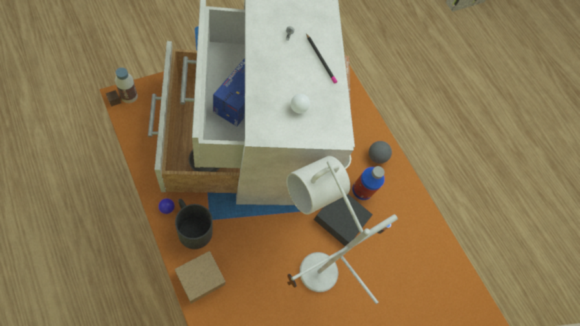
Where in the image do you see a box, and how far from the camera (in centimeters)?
(200,277), 101.5 centimeters

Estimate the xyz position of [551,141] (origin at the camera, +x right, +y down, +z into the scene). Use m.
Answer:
(1.428, -0.115, 2.366)

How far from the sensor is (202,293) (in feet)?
3.285

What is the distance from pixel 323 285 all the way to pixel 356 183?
289mm

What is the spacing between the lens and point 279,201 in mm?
1151

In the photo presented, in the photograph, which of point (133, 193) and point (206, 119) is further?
point (133, 193)

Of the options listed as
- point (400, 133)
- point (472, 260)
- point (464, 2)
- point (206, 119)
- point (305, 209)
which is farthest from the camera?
point (464, 2)

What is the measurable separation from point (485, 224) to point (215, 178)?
155.0cm

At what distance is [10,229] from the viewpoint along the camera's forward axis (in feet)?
5.685

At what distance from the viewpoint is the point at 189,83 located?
1.267 m

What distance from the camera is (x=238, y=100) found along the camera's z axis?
98.3cm

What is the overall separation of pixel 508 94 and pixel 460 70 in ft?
0.986

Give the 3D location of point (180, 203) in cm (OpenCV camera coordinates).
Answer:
(-26.7, 9.8, 105.2)

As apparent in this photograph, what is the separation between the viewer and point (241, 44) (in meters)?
1.147

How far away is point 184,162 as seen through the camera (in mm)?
1163

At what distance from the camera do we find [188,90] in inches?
49.48

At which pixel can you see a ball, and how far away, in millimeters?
(166, 206), 1086 millimeters

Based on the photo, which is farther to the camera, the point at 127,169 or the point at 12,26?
the point at 12,26

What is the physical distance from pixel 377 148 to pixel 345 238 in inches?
11.03

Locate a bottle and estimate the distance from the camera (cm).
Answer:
(125, 85), 115.8 cm
